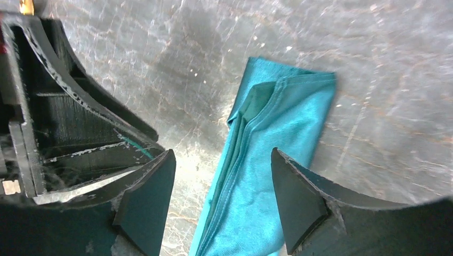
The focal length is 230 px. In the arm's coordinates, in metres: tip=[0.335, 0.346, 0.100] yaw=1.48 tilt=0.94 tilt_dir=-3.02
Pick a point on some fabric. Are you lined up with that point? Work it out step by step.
Fabric: pixel (285, 93)
Going straight down, the gripper lands at: (246, 147)
Error right in the picture ≈ 0.037 m
Error up in the picture ≈ 0.052 m
Picture right, in the arm's axes = (cos(yaw), sin(yaw)) = (cos(1.48), sin(1.48)) = (0.091, 0.996)
Picture up, in the arm's axes = (-sin(yaw), cos(yaw)) = (-0.996, 0.091)
Move = error right * picture right + error up * picture up = 0.037 * (0.091, 0.996) + 0.052 * (-0.996, 0.091) = (-0.048, 0.042) m
Goal = tip + move = (0.335, 0.346) + (-0.048, 0.042) = (0.287, 0.388) m
Distance to move = sqrt((-0.048)^2 + 0.042^2) = 0.064 m
Lined up (within 0.02 m)? 0.064 >= 0.02, so no
